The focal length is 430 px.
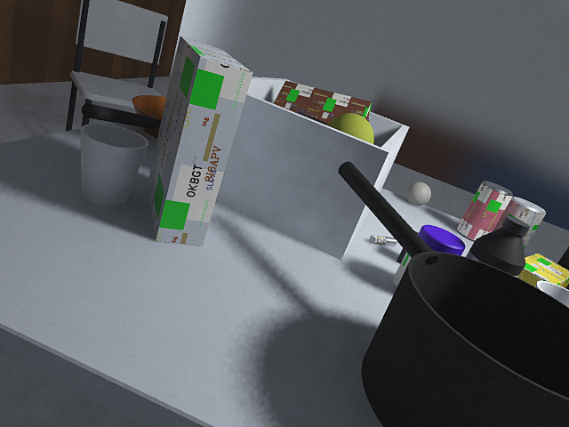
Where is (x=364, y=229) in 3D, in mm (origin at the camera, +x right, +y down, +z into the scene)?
(142, 29, 765)

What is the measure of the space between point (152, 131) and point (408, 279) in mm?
631

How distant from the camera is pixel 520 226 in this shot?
52.7 centimetres

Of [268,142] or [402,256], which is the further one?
[402,256]

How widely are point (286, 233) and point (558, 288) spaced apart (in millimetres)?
367

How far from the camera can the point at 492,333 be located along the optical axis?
47.4 centimetres

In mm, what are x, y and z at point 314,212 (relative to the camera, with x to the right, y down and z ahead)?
(43, -2, 617)

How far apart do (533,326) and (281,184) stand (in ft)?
1.170

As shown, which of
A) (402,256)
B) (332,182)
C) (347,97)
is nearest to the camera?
(332,182)

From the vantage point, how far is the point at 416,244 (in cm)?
44.9

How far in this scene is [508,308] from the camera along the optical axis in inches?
18.20

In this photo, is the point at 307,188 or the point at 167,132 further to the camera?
the point at 307,188

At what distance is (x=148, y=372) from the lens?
0.333 metres

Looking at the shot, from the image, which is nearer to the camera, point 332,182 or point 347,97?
point 332,182

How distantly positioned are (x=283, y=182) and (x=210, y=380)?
333mm

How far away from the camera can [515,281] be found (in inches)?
17.91

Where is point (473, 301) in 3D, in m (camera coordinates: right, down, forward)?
(0.210, 0.097, 0.475)

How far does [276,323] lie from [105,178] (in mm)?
274

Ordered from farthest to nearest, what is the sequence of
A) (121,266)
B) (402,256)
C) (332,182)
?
1. (402,256)
2. (332,182)
3. (121,266)

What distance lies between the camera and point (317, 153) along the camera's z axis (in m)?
0.592

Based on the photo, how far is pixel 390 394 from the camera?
0.357 m

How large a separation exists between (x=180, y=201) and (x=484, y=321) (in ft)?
1.208

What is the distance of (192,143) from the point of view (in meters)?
0.463
